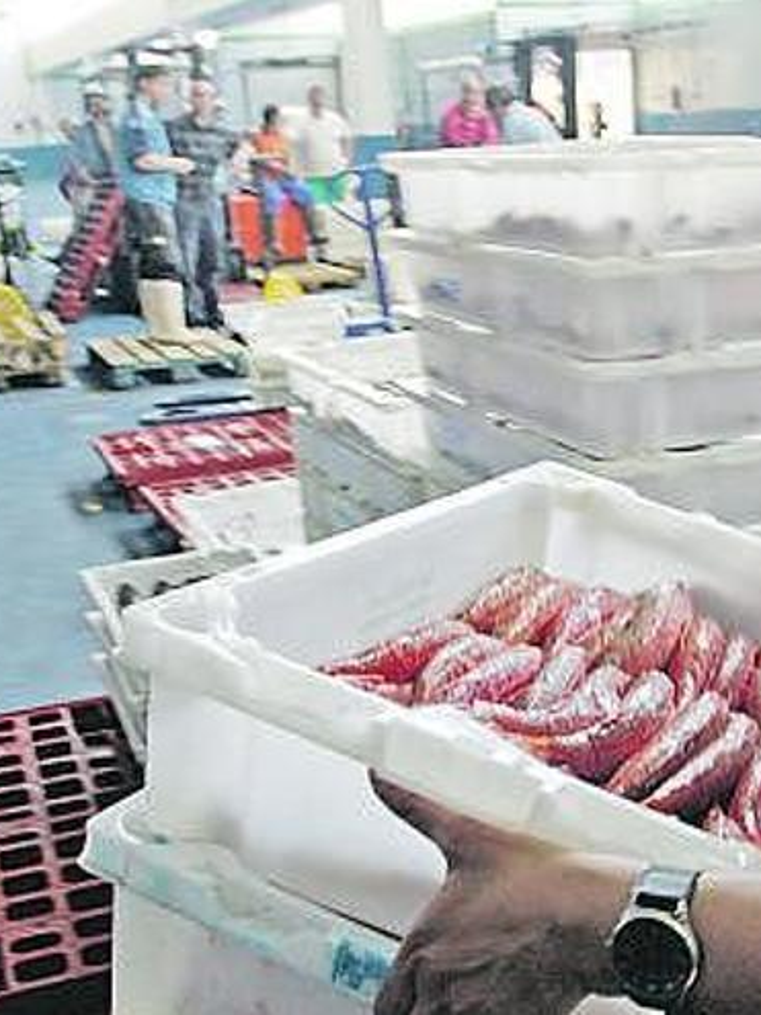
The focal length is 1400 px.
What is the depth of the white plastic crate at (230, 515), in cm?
380.0
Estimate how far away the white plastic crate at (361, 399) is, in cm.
288.9
